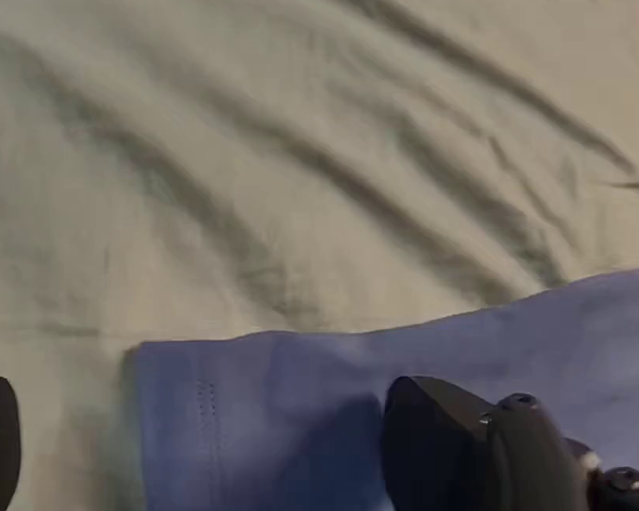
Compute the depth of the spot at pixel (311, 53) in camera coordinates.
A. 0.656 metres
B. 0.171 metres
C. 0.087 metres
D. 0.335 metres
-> B
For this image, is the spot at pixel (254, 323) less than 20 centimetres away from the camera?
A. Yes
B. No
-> A
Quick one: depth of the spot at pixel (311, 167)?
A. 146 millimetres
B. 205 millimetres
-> A
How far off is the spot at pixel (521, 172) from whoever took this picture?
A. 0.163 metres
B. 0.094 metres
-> A
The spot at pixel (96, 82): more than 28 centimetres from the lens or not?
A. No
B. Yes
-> A
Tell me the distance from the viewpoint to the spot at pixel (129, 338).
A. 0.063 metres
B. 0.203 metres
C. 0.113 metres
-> C
